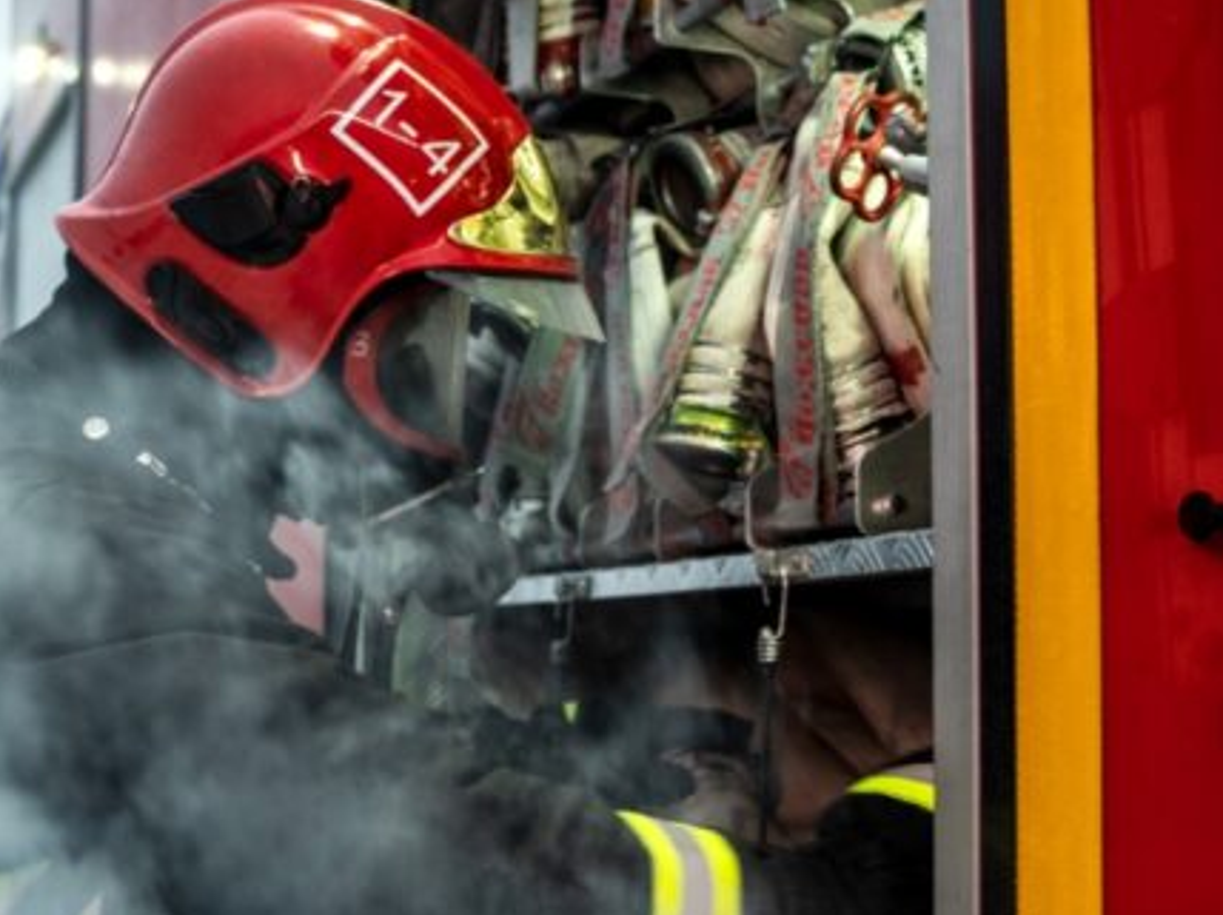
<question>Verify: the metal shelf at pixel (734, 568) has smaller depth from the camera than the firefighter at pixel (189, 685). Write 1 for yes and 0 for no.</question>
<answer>0</answer>
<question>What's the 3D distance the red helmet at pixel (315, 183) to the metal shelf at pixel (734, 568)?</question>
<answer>Around 0.37 metres.</answer>
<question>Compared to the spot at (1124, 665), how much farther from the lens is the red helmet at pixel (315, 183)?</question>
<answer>Around 0.41 metres.</answer>
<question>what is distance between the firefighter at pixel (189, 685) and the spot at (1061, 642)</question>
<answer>Around 0.46 metres.</answer>
